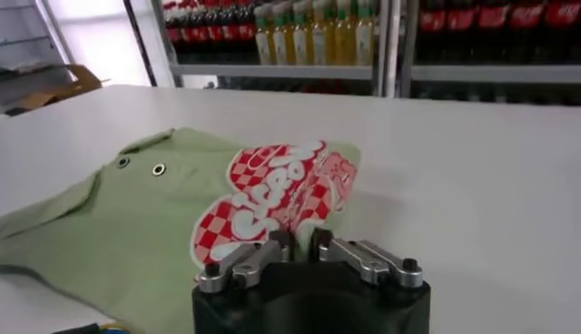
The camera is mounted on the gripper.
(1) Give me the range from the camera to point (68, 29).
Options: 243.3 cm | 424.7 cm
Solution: 243.3 cm
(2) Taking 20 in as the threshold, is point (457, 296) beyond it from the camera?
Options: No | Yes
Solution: No
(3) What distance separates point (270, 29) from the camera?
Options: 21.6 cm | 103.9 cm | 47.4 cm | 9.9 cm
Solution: 103.9 cm
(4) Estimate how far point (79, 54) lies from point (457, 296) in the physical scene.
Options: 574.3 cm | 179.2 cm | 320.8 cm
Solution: 320.8 cm
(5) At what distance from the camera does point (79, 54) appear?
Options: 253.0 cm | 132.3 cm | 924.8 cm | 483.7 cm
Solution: 253.0 cm
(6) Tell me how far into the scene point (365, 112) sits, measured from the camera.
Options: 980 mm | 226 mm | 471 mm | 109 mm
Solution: 471 mm
